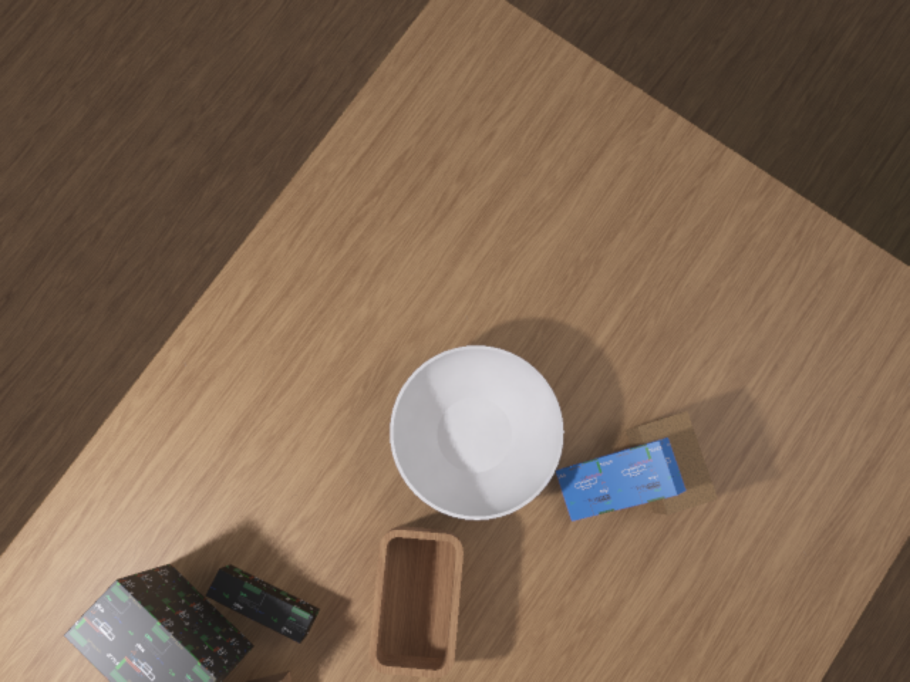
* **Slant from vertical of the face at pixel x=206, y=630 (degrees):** 0°
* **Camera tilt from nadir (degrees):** 9°
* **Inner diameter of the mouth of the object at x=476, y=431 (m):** 0.207 m
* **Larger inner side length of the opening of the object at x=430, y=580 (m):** 0.150 m
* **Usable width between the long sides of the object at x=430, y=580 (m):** 0.084 m
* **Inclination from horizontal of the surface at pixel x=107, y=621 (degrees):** 0°
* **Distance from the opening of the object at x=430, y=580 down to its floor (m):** 0.075 m
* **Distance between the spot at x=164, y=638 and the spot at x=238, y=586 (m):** 0.145 m
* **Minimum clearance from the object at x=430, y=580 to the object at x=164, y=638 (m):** 0.152 m
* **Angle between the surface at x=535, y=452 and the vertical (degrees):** 42°
